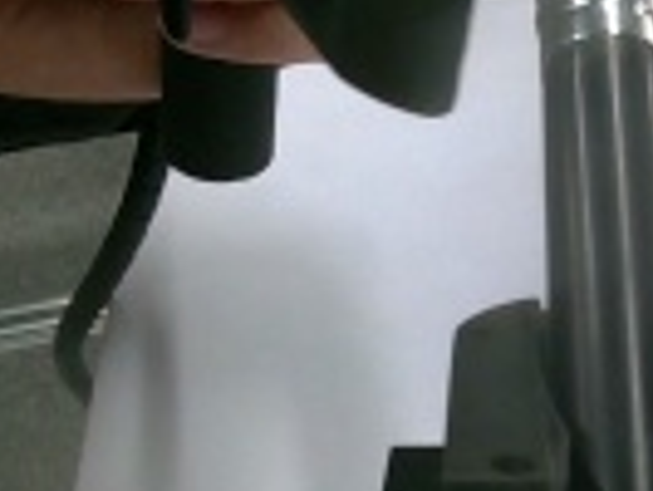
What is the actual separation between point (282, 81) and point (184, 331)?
0.569 feet

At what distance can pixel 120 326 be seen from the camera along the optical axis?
38.5 cm

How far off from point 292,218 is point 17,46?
0.518ft

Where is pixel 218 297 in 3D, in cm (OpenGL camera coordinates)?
(-3.6, -1.9, -38.7)

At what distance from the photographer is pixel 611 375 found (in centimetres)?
7.9

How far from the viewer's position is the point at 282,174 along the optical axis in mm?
445

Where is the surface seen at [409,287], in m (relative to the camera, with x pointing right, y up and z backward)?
(0.030, -0.015, -0.371)

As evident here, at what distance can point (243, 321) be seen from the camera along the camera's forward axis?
374 mm

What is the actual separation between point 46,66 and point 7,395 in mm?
1264

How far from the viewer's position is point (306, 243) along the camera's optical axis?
0.404 meters

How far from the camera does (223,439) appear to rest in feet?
1.080

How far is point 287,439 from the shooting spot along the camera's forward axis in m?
0.324

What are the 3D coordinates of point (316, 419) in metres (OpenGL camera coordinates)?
(-0.002, -0.054, -0.329)

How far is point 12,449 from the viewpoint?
1.389 meters

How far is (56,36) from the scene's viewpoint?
273 millimetres
